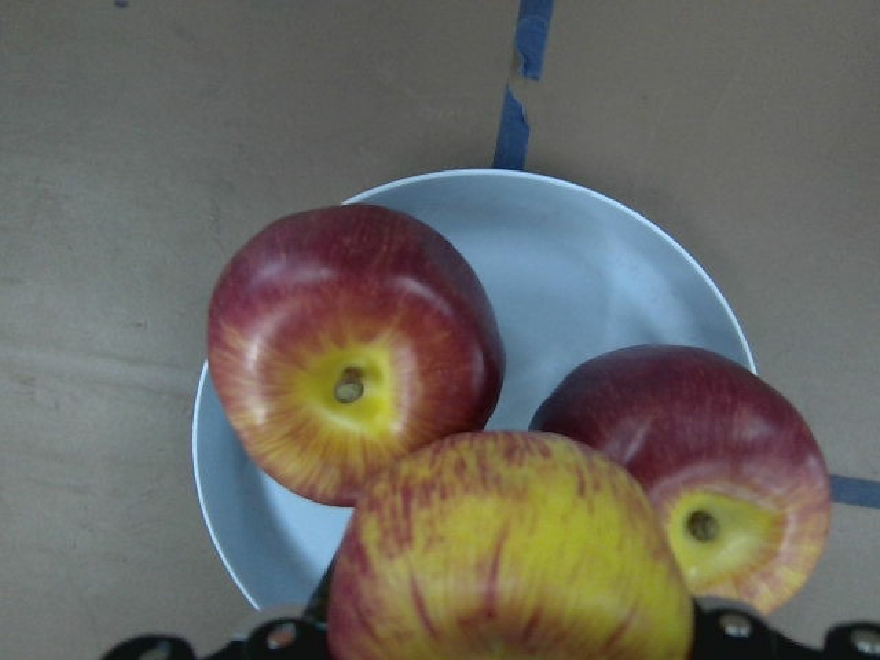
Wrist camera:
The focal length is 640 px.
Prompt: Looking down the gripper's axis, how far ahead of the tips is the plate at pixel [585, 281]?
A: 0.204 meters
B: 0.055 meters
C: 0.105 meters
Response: B

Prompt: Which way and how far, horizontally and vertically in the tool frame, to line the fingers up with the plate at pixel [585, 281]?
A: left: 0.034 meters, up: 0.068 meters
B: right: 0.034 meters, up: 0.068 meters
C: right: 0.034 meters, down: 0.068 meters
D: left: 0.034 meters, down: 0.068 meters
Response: B

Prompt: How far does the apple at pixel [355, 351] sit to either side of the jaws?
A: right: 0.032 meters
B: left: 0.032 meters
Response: B

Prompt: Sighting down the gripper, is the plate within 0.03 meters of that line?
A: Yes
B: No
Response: B

